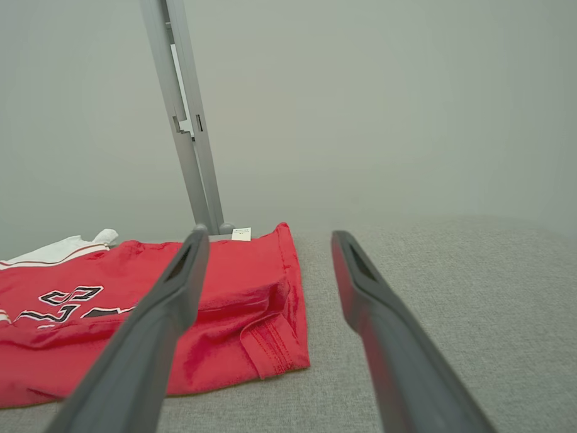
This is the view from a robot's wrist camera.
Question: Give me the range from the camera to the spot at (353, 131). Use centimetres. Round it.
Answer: 68 cm

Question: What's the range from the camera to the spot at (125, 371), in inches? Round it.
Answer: 2 in

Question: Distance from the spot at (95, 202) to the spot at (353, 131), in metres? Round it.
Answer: 0.64 m

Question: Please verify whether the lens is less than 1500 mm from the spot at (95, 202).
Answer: yes

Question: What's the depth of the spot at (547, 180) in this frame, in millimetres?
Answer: 752 mm

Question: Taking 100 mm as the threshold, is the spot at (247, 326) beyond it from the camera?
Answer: yes

